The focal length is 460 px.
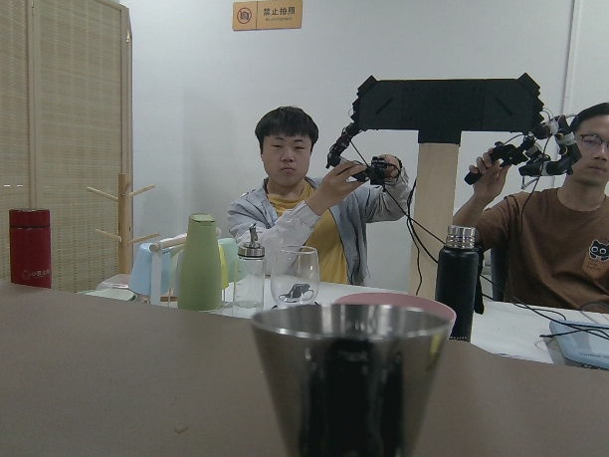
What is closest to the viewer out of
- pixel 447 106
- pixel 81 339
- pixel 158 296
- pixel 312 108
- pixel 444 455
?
pixel 444 455

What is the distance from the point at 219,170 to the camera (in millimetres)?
2671

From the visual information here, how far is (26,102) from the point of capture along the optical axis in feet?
5.010

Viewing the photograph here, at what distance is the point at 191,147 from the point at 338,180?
1.702 meters

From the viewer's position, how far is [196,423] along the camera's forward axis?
0.380 meters

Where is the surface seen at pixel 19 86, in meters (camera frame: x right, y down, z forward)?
(-0.921, -0.460, 1.493)

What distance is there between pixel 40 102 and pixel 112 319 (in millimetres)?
1282

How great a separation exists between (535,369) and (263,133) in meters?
1.035

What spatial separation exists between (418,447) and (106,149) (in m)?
1.800

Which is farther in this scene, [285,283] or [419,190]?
[419,190]

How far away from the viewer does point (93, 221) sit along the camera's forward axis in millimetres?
1827

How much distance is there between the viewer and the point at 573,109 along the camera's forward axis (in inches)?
85.76

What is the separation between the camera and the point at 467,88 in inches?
42.61

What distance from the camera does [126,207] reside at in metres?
1.081

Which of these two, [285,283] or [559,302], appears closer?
[285,283]

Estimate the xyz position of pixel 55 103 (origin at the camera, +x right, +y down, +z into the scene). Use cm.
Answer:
(-88.2, -44.4, 163.8)

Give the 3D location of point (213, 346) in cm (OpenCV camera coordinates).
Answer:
(-10.7, 13.9, 54.2)

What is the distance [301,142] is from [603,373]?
100.6 cm

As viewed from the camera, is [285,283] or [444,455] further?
[285,283]

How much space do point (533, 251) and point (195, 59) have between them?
2063 millimetres

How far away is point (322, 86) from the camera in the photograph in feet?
8.137

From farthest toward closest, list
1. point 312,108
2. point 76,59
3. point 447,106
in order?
point 312,108 → point 76,59 → point 447,106

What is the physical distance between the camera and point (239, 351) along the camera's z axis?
1.745 feet
